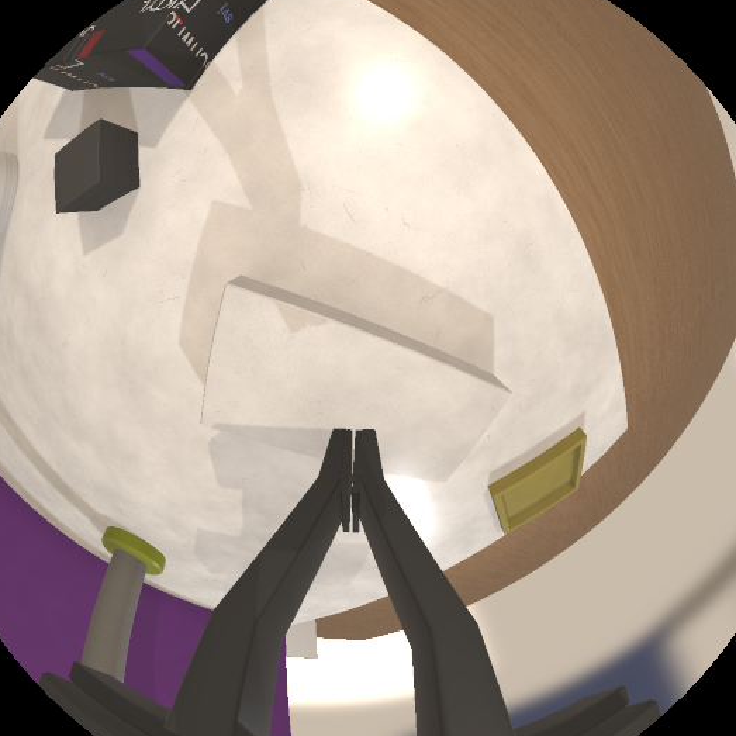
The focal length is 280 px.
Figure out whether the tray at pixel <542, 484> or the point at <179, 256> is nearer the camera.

The point at <179, 256>

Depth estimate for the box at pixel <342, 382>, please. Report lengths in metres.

0.121 m

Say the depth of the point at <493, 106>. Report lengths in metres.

0.087 m

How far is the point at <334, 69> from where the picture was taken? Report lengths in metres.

0.074 m

